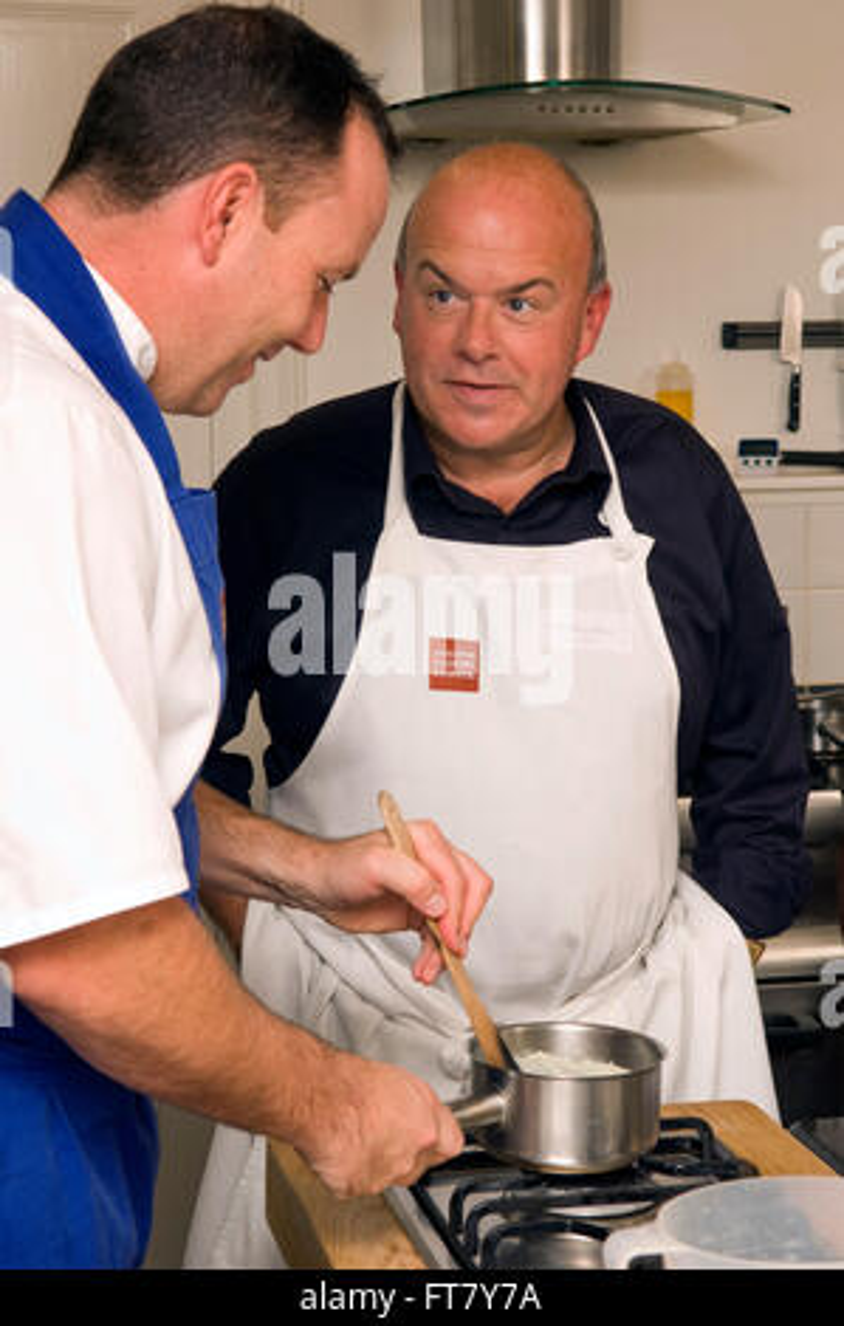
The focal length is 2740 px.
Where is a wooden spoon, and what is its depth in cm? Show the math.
Location: (450, 957)
Endpoints: (379, 794), (509, 1070)
Span in the image = √((509 - 379)² + (1070 - 794)²) = 305 px
Real span ≈ 22.7 cm
Depth = focal length · real span / span in the image = 2740 · 22.7 / 305 = 203.9 cm
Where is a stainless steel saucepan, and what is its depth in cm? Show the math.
Location: (568, 1098)
Endpoints: (453, 1110), (659, 1087)
Span in the image = √((659 - 453)² + (1110 - 1087)²) = 207 px
Real span ≈ 15.1 cm
Depth = focal length · real span / span in the image = 2740 · 15.1 / 207 = 199.9 cm
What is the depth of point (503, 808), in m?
2.593
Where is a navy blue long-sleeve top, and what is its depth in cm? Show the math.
Location: (684, 568)
Endpoints: (221, 478), (797, 715)
Span in the image = √((797 - 221)² + (715 - 478)²) = 623 px
Real span ≈ 62.6 cm
Depth = focal length · real span / span in the image = 2740 · 62.6 / 623 = 275.3 cm
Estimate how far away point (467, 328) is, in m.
2.630
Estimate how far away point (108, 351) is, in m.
1.903
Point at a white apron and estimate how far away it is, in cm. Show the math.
Location: (520, 797)
Endpoints: (275, 1262), (597, 424)
Span in the image = √((597 - 275)² + (1262 - 424)²) = 898 px
Real span ≈ 85.5 cm
Depth = focal length · real span / span in the image = 2740 · 85.5 / 898 = 260.9 cm
